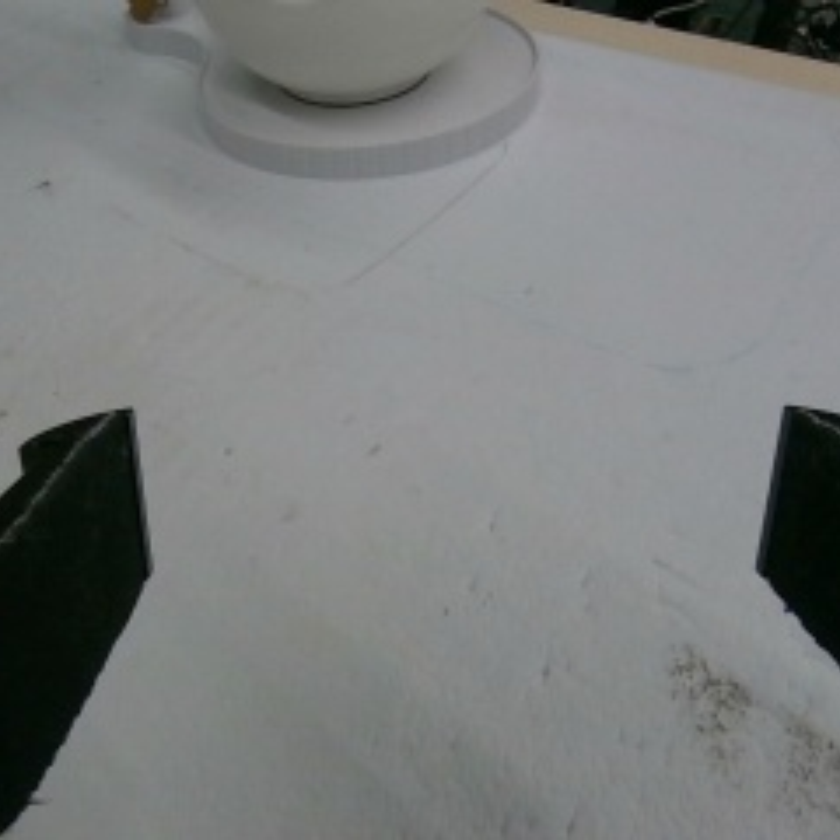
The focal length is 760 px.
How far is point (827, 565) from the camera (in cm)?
8.8
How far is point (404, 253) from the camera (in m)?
0.289
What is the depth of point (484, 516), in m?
0.209
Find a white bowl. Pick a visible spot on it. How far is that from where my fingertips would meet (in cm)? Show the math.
Where the fingertips would meet: at (434, 463), depth ≈ 11.2 cm
White bowl: at (344, 50), depth ≈ 30.3 cm
Ahead = object depth - fingertip depth = 30.3 - 11.2 = 19.1 cm
Right of the fingertips ≈ -2.1 cm
Down from the fingertips ≈ -15.4 cm
Straight-line distance = √(ahead² + right² + down²) = √(19.1² + (-2.1)² + (-15.4)²) = 24.6 cm
